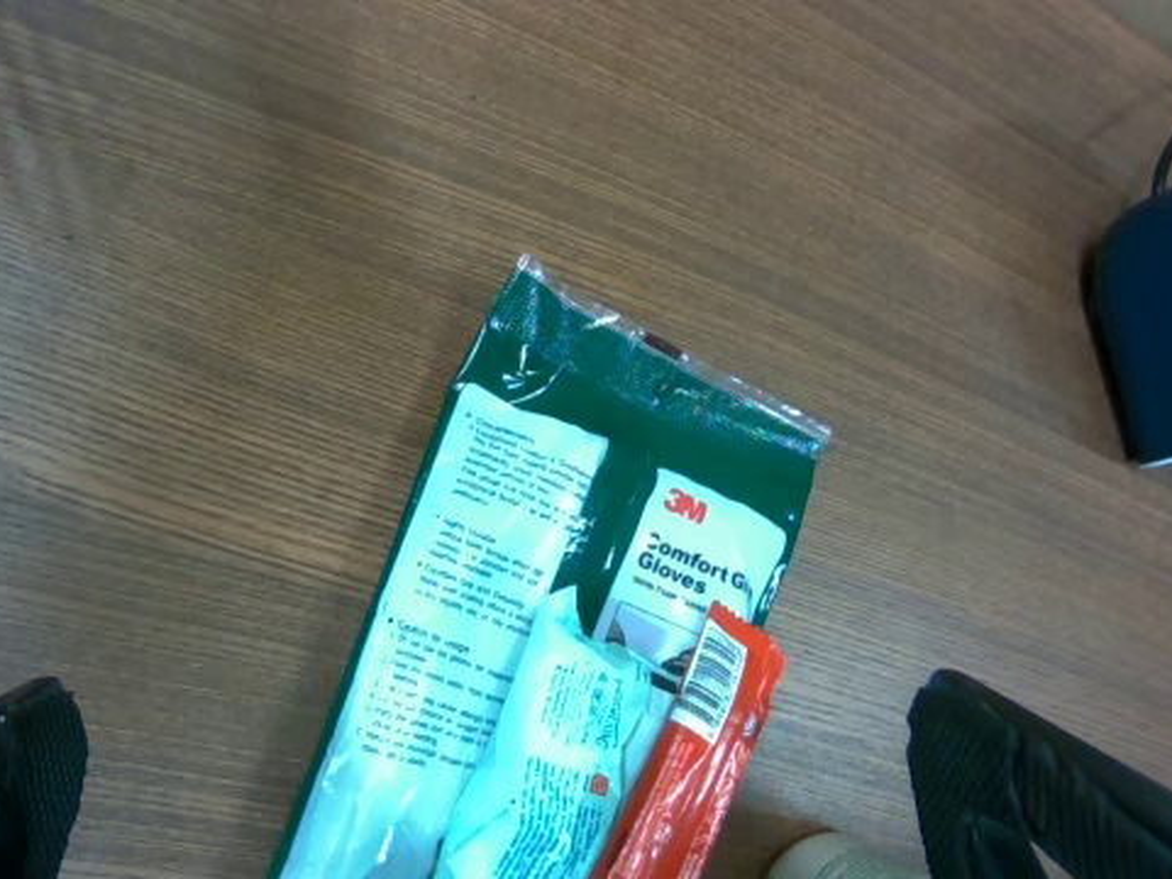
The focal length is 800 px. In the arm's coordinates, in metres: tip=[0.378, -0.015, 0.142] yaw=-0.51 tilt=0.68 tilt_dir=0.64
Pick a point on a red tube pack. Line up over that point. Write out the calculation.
Red tube pack: pixel (682, 794)
Where the gripper would land: (332, 626)
Error right in the image ≈ 0.090 m
Error up in the image ≈ -0.042 m
Image right, in the arm's axes = (cos(yaw), sin(yaw)) = (cos(-0.51), sin(-0.51)) = (0.873, -0.488)
Image up, in the arm's axes = (-sin(yaw), cos(yaw)) = (0.488, 0.873)
Move = error right · image right + error up · image up = 0.090 · (0.873, -0.488) + (-0.042) · (0.488, 0.873) = (0.058, -0.081) m
New position = tip + move = (0.378, -0.015) + (0.058, -0.081) = (0.436, -0.096) m
Length of the move = √(0.058² + (-0.081)²) = 0.100 m
Lined up already (within 0.02 m)? 0.100 ≥ 0.02, so no
